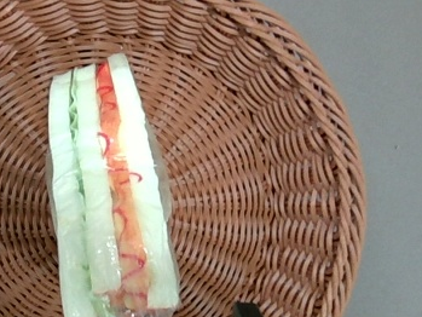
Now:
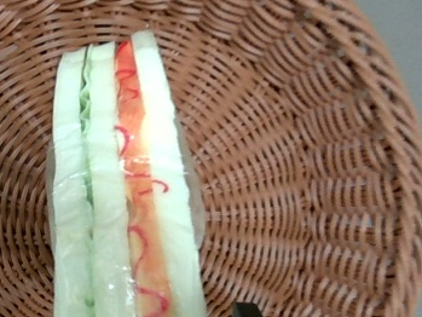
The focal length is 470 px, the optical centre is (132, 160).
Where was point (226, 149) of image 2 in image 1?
[195, 145]
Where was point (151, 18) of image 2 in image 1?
[124, 41]
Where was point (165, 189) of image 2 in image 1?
[139, 179]
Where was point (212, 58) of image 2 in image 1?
[177, 71]
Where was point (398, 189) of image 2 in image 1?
[335, 167]
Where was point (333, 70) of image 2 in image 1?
[274, 74]
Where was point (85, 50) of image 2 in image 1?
[71, 72]
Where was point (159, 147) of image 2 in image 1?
[132, 146]
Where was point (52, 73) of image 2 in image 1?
[45, 93]
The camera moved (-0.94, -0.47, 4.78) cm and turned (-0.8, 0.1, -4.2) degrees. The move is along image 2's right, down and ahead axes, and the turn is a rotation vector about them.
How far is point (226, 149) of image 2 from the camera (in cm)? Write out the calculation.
Match in image 1: (195, 145)
Lens distortion: small
With the camera's turn undone = (195, 145) rotated by (0.8, -0.1, 4.2) degrees = (195, 143)
Shift in x = 195 - 226 = -31 px
Pixels from centre = 195 - 132 = 63 px
Depth = (focal length × move right - pixels from centre × move ahead) / shift = (470 × (-0.94) - 63 × 4.78) / (-31) = (-441.8 - 301.14) / (-31) = -742.94 / (-31) = 24.0 cm
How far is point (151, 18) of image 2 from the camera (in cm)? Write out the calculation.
Match in image 1: (124, 41)
Lens distortion: small
With the camera's turn undone = (124, 41) rotated by (0.8, -0.1, 4.2) degrees = (132, 34)
Shift in x = 132 - 151 = -19 px
Pixels from centre = 132 - 132 = 0 px
Depth = (focal length × move right - pixels from centre × move ahead) / shift = (470 × (-0.94) - 0 × 4.78) / (-19) = (-441.8 - 0) / (-19) = -441.8 / (-19) = 23.3 cm
